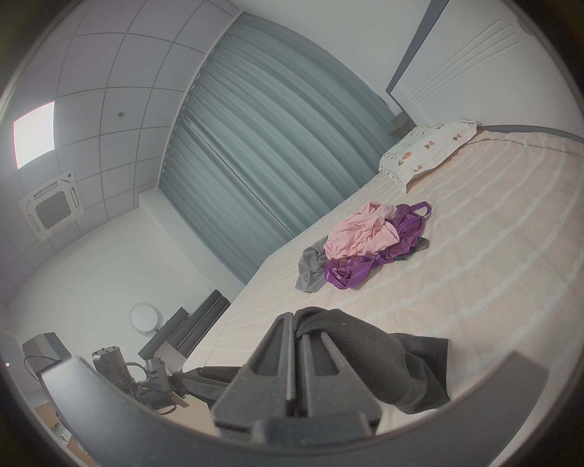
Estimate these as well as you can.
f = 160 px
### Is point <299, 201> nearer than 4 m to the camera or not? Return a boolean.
true

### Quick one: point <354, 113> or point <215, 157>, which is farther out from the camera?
point <215, 157>

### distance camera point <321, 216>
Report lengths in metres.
1.77 m

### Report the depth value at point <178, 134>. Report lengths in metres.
1.88 m

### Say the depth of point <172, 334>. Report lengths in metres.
1.73 m

